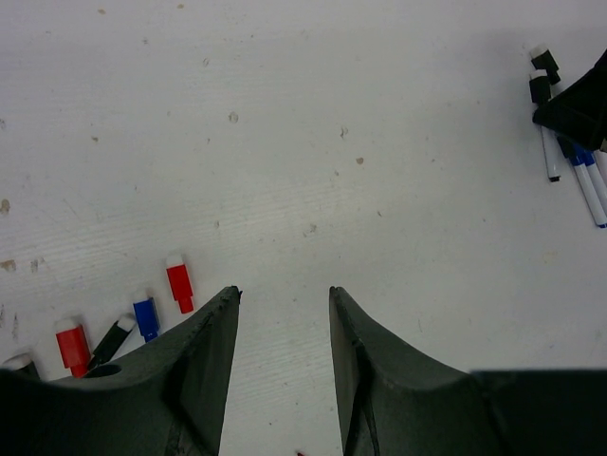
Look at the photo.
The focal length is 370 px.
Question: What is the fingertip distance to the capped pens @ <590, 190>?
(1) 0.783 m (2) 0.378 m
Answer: (2)

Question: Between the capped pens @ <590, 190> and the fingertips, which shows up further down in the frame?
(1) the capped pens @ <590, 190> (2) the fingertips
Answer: (2)

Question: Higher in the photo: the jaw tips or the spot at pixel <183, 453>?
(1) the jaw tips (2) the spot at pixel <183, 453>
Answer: (1)

